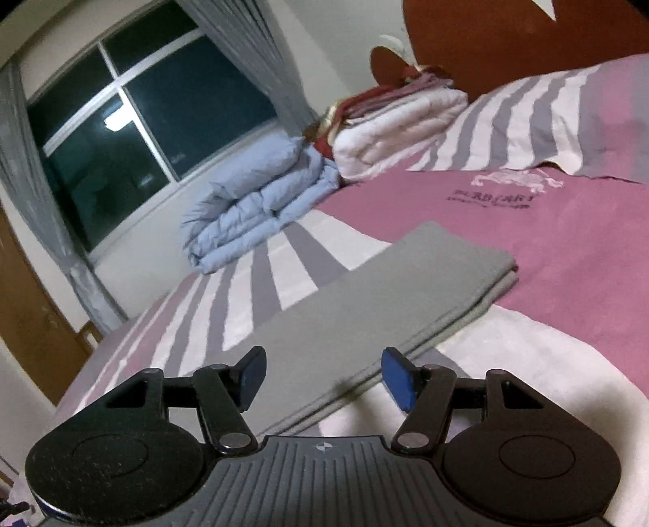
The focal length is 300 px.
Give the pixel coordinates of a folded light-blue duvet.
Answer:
(252, 203)

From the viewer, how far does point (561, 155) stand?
318 millimetres

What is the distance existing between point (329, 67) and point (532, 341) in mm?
2010

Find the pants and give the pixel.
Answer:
(365,304)

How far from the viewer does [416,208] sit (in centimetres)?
46.1

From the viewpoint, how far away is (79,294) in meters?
1.39

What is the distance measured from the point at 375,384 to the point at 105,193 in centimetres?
202.1

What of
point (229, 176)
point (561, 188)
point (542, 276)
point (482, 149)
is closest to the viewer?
point (542, 276)

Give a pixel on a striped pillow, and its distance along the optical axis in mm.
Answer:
[548,118], 321 mm

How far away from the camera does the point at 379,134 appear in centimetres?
80.1

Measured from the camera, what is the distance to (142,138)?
57.25 inches

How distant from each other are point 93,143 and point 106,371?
157.7 centimetres

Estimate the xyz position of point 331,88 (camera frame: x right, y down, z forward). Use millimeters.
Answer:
(33, -1229, 1628)

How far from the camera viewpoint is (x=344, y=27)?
1141mm

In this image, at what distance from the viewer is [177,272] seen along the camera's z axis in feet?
5.50

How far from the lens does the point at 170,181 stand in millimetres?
1580

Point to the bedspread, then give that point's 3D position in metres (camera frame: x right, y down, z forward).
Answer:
(568, 260), at (0.207, -0.018, 0.194)

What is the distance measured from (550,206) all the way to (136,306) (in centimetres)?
202.1

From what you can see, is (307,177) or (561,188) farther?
(307,177)

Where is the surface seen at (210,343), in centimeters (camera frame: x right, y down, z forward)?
(-18.1, 9.7, 44.0)

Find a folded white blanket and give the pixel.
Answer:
(398,122)

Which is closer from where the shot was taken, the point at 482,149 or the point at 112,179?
the point at 482,149
